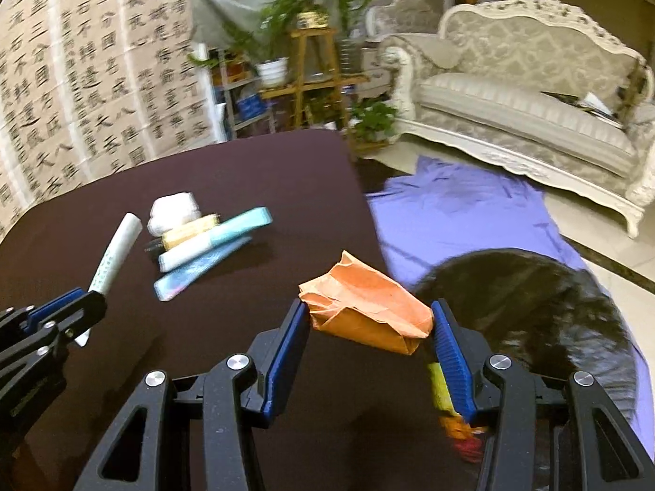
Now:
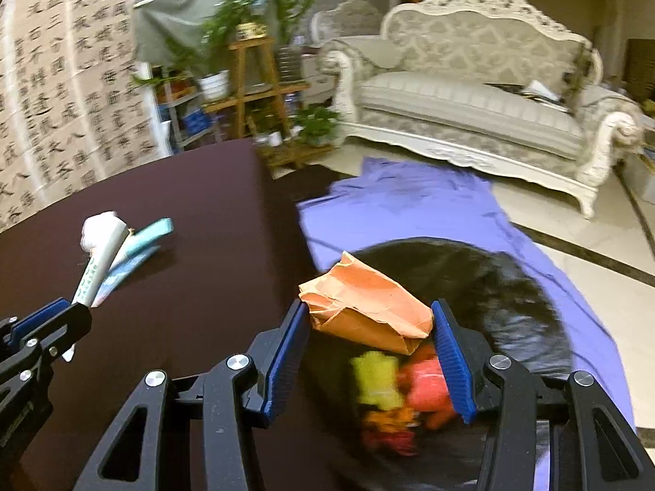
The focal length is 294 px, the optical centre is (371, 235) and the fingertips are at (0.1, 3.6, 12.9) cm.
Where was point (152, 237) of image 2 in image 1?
[244, 228]
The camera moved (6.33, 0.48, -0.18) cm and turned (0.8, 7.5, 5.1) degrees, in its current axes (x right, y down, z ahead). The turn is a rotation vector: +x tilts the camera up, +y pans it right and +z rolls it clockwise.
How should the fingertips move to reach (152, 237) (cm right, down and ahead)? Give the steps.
Match in image 1: (244, 228)
Lens distortion: too large to triangulate
Depth ≈ 19.8 cm
Right of the camera ≈ -18.6 cm
Down from the camera ≈ 0.2 cm
Offset = (right, down, depth) − fingertips = (-18.6, 0.2, 19.8) − (0.1, 3.6, 12.9) = (-18.7, -3.4, 6.9) cm
If I closed now, would that point be between the fingertips? no
